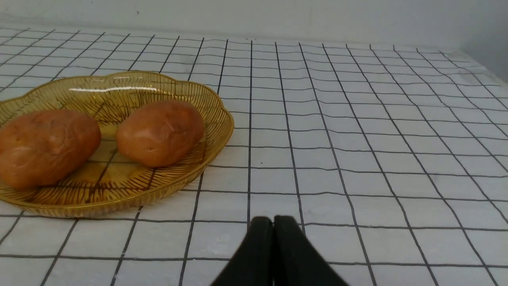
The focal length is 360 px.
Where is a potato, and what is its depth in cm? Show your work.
Pixel: (50, 138)
Edges: (47, 110), (52, 184)
Size in pixels = √((52 - 47)² + (184 - 110)²) = 74 px
Actual size ≈ 6.7 cm
Depth = focal length × actual size / size in pixels = 360 × 6.7 / 74 = 32.6 cm
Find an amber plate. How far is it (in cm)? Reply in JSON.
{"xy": [112, 186], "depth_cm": 34.4}
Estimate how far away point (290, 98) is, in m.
0.52
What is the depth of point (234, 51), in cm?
66.2
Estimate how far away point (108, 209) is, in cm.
28.7
